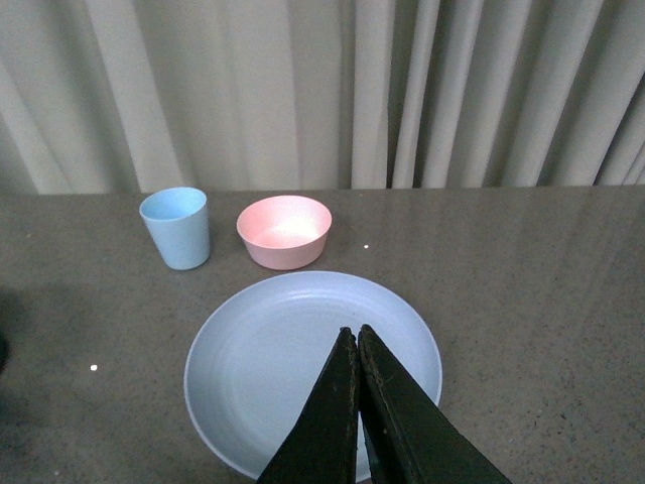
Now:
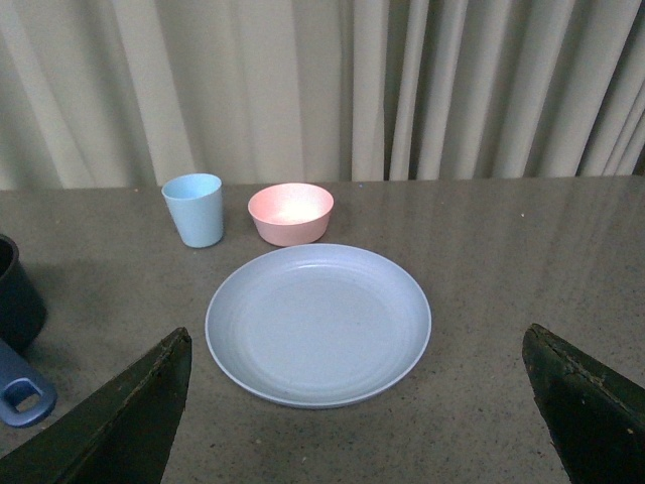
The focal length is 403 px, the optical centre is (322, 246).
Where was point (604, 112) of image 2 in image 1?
[628, 118]
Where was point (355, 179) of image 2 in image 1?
[355, 187]
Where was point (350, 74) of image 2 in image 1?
[351, 73]
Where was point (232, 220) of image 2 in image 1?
[220, 235]
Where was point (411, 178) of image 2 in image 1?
[416, 186]
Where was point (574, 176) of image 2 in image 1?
[592, 185]
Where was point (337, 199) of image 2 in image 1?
[335, 211]
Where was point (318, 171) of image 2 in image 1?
[316, 177]
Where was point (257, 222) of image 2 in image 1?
[246, 243]
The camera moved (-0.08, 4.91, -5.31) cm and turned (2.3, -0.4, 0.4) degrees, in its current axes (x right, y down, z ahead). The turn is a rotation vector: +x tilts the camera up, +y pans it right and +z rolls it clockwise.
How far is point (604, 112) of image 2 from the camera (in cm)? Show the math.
Match in image 1: (628, 118)
Lens distortion: small
Without the rotation = (628, 118) rotated by (-2.3, 0.4, -0.4) degrees = (628, 133)
Parallax in x = 628 − 604 = 24 px
Pixels from centre = 628 − 322 = 306 px
Depth = (focal length × move right − pixels from centre × move ahead) / parallax = (403 × (-0.08) − 306 × (-5.31)) / 24 = (-32.24 − (-1624.86)) / 24 = 1592.62 / 24 = 66.4 cm
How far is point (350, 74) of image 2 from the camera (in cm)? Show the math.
Match in image 1: (351, 73)
Lens distortion: small
Without the rotation = (351, 73) rotated by (-2.3, 0.4, -0.4) degrees = (352, 92)
Parallax in y = 92 − 74 = 18 px
Pixels from centre = 92 − 246 = -154 px
Depth = (focal length × move down − pixels from centre × move ahead) / parallax = (403 × 4.91 − (-154) × (-5.31)) / 18 = (1978.73 − 817.74) / 18 = 1160.99 / 18 = 64.5 cm
